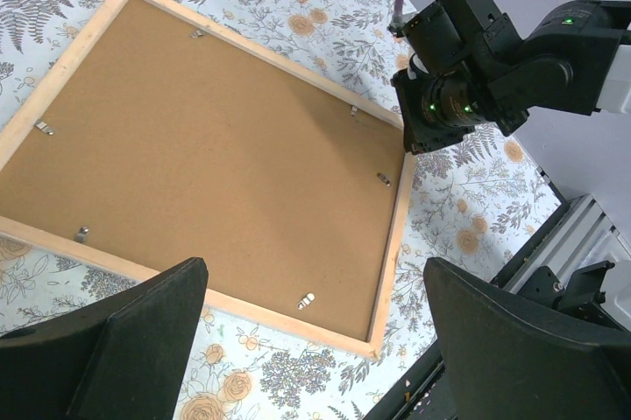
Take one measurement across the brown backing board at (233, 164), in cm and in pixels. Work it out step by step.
Physical span ≈ 41.1 cm
Edge pixels: (53, 102), (390, 219)
Apparent span = √((390 − 53)² + (219 − 102)²) = 357 px
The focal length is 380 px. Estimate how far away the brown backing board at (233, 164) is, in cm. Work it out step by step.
Distance = focal length × physical span ÷ apparent span = 380 × 41.1 ÷ 357 = 43.7 cm
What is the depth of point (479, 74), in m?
0.324
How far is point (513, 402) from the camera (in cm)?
8.2
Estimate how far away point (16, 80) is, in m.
0.391
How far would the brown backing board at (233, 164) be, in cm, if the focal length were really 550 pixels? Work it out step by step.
Distance = focal length × physical span ÷ apparent span = 550 × 41.1 ÷ 357 = 63.3 cm
